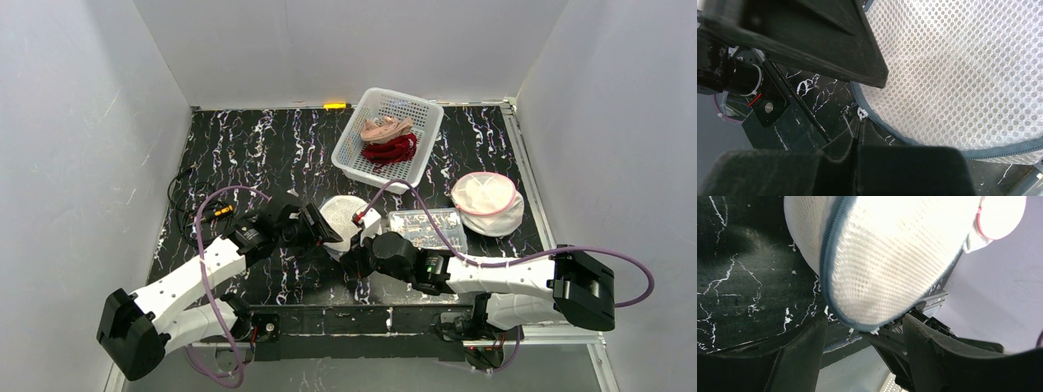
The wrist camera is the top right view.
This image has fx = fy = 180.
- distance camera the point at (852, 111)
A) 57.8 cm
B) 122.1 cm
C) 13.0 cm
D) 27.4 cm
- D
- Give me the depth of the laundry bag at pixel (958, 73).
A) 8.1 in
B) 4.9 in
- B
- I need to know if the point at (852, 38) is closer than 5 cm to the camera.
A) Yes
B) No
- B
